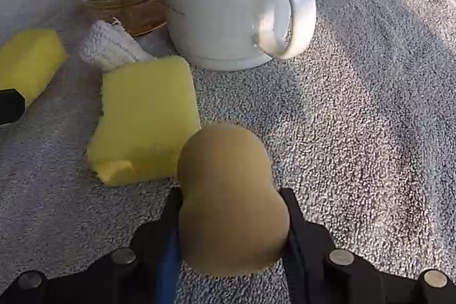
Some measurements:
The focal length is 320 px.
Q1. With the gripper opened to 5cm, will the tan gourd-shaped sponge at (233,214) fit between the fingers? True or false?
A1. True

